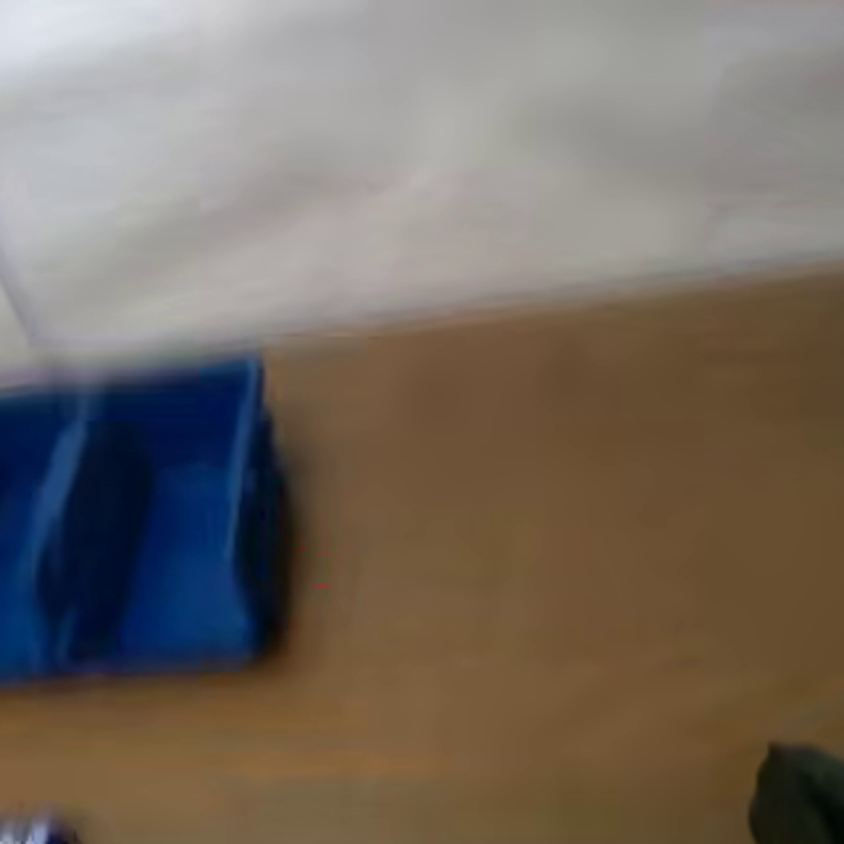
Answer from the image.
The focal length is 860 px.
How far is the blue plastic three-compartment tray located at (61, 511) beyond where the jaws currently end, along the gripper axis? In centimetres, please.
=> about 28.7 cm
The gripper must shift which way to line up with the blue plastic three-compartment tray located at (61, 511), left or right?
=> left
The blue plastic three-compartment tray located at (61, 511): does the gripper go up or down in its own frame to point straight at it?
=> down
